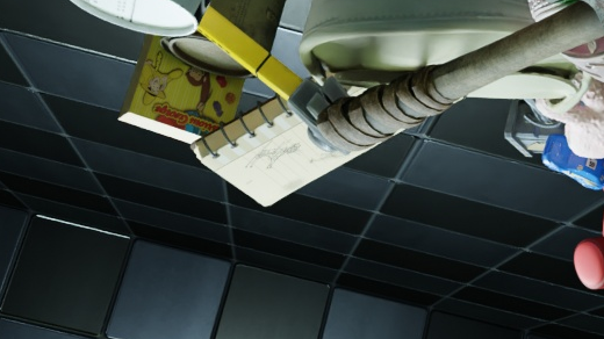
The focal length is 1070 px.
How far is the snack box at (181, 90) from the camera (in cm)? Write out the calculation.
Opposite edges: (131, 78), (236, 114)
Physical size: about 9.9 cm
Apparent size = sqrt((236 - 131)^2 + (114 - 78)^2) = 111 px
Depth = focal length * physical size / apparent size = 1070 * 9.9 / 111 = 95.4 cm
